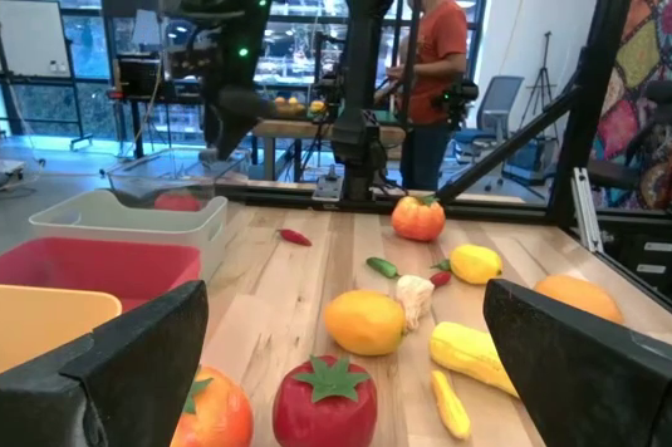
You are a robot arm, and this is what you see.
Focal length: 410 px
measured fingertip distance to the red tomato near [328, 426] = 152 mm.
